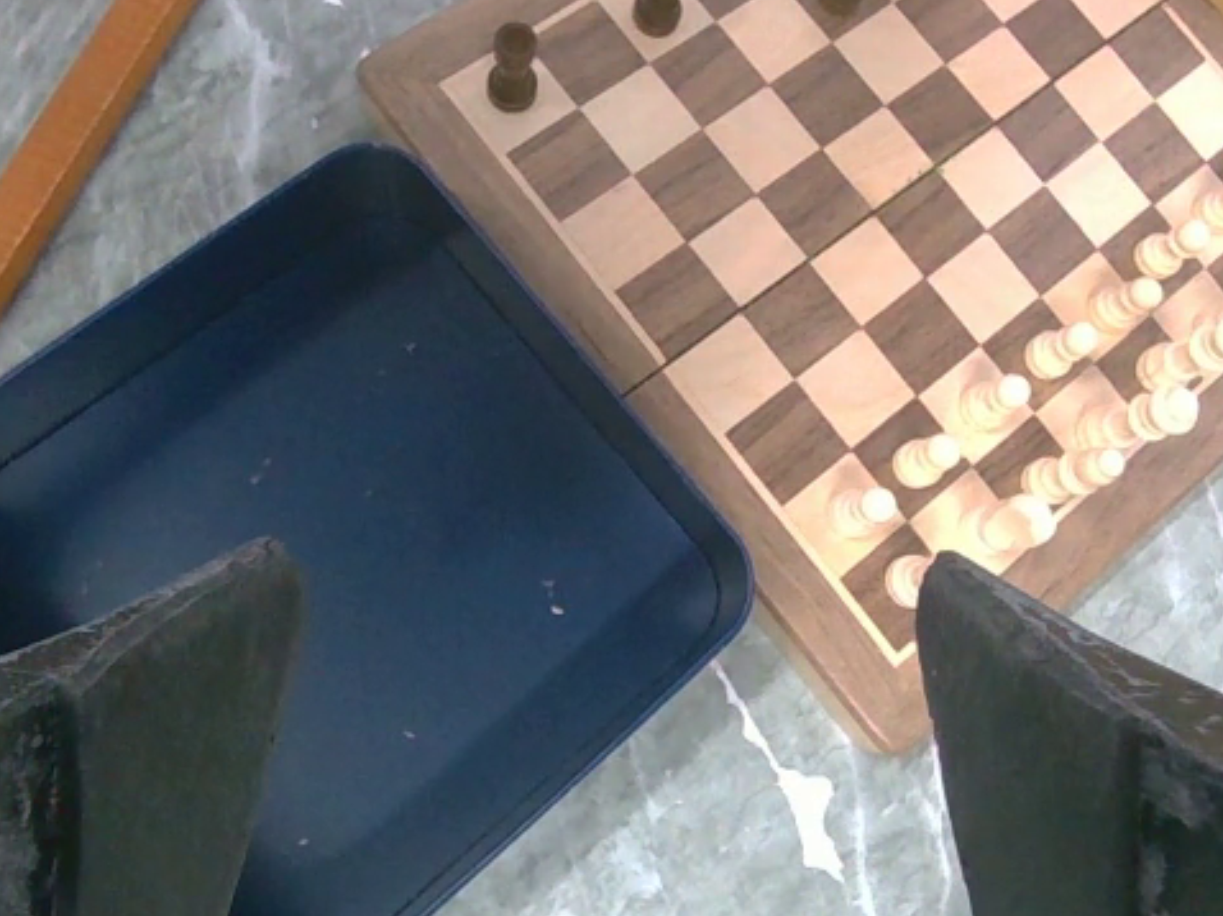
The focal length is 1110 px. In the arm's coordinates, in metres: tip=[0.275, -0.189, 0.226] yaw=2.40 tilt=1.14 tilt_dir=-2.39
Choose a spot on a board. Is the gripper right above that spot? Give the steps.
Board: pixel (807, 200)
Spot straight below the gripper: (521, 648)
Error right in the image ≈ 0.091 m
Error up in the image ≈ 0.152 m
Image right, in the arm's axes = (cos(yaw), sin(yaw)) = (cos(2.40), sin(2.40)) = (-0.737, 0.675)
Image up, in the arm's axes = (-sin(yaw), cos(yaw)) = (-0.675, -0.737)
Move = error right * image right + error up * image up = 0.091 * (-0.737, 0.675) + 0.152 * (-0.675, -0.737) = (-0.170, -0.051) m
Goal = tip + move = (0.275, -0.189) + (-0.170, -0.051) = (0.105, -0.240) m
Length of the move = sqrt((-0.170)^2 + (-0.051)^2) = 0.177 m
Lined up (within 0.02 m)? 0.177 >= 0.02, so no
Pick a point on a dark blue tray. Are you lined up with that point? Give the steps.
Dark blue tray: pixel (331, 397)
Spot straight below the gripper: (521, 648)
Error right in the image ≈ -0.066 m
Error up in the image ≈ 0.079 m
Image right, in the arm's axes = (cos(yaw), sin(yaw)) = (cos(2.40), sin(2.40)) = (-0.737, 0.675)
Image up, in the arm's axes = (-sin(yaw), cos(yaw)) = (-0.675, -0.737)
Move = error right * image right + error up * image up = -0.066 * (-0.737, 0.675) + 0.079 * (-0.675, -0.737) = (-0.005, -0.103) m
Goal = tip + move = (0.275, -0.189) + (-0.005, -0.103) = (0.270, -0.292) m
Length of the move = sqrt((-0.005)^2 + (-0.103)^2) = 0.103 m
Lined up (within 0.02 m)? 0.103 >= 0.02, so no
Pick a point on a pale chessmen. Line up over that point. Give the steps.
Pale chessmen: pixel (1063, 346)
Spot straight below the gripper: (521, 648)
Error right in the image ≈ 0.179 m
Error up in the image ≈ 0.103 m
Image right, in the arm's axes = (cos(yaw), sin(yaw)) = (cos(2.40), sin(2.40)) = (-0.737, 0.675)
Image up, in the arm's axes = (-sin(yaw), cos(yaw)) = (-0.675, -0.737)
Move = error right * image right + error up * image up = 0.179 * (-0.737, 0.675) + 0.103 * (-0.675, -0.737) = (-0.201, 0.045) m
Goal = tip + move = (0.275, -0.189) + (-0.201, 0.045) = (0.074, -0.144) m
Length of the move = sqrt((-0.201)^2 + 0.045^2) = 0.206 m
Already lined up (within 0.02 m)? 0.206 >= 0.02, so no
